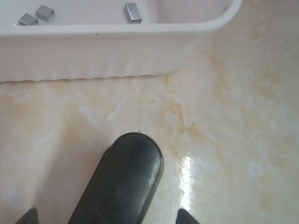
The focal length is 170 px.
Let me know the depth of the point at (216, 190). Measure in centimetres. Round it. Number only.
15
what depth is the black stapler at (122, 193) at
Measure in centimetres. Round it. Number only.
10
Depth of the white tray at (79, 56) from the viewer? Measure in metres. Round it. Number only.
0.11
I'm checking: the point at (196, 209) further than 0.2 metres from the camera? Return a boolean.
False
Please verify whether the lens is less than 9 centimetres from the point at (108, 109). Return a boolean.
False
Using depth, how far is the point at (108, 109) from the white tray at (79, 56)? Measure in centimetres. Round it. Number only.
5
